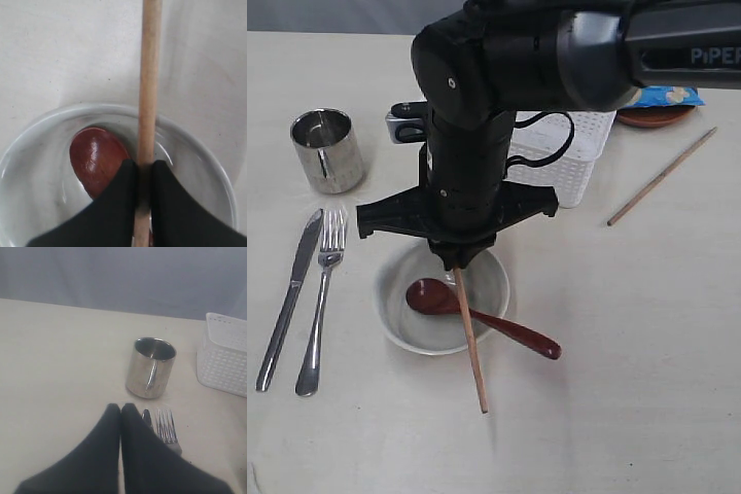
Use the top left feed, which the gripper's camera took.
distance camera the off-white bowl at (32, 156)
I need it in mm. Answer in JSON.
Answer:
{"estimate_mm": 152}
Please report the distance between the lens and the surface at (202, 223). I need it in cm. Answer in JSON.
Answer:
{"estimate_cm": 6.9}
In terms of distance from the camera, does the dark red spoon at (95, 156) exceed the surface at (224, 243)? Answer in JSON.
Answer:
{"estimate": true}
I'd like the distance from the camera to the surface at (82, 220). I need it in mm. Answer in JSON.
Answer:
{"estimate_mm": 69}
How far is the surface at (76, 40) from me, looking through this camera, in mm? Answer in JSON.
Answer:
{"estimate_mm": 165}
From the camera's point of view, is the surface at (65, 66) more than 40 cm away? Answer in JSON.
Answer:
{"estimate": false}
